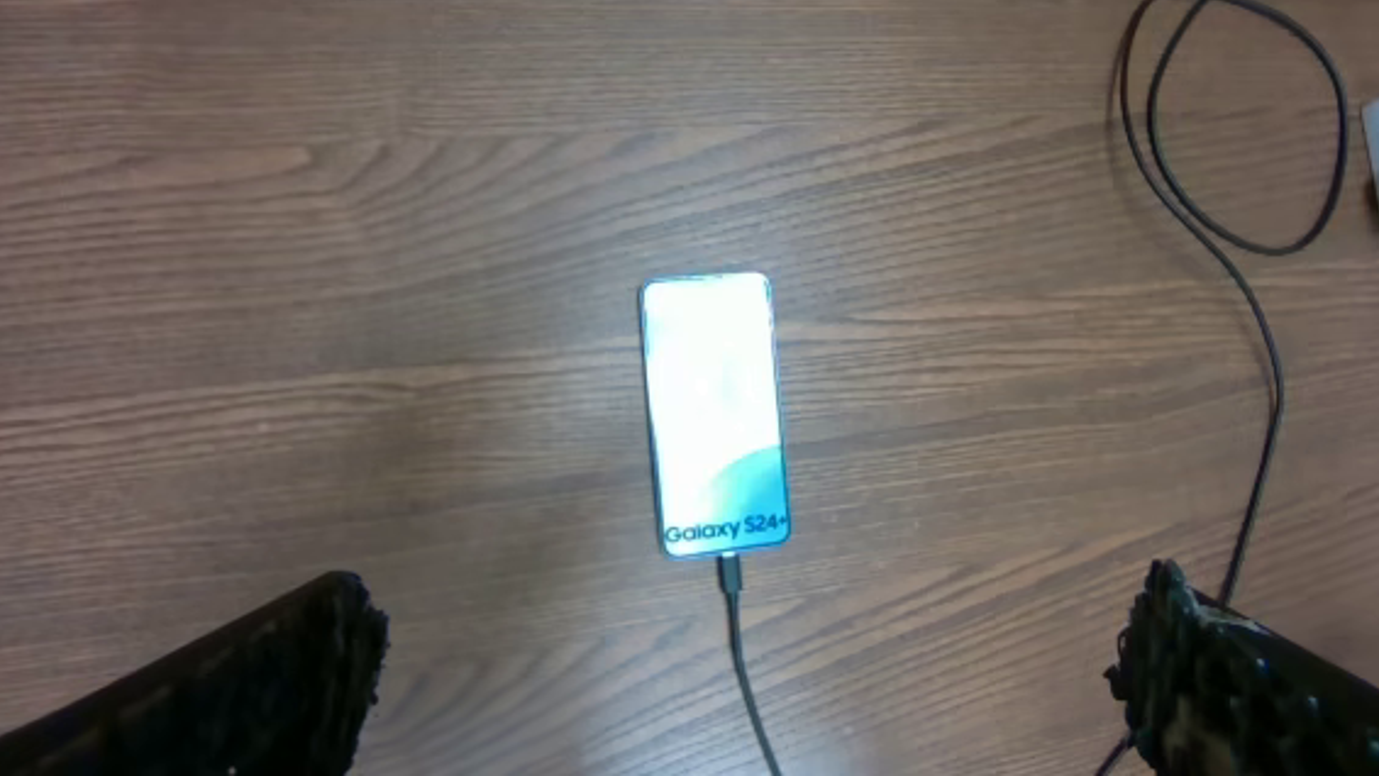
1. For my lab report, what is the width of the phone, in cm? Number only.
7.4
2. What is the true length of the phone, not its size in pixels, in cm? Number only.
15.7
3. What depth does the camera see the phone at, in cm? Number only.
45.5
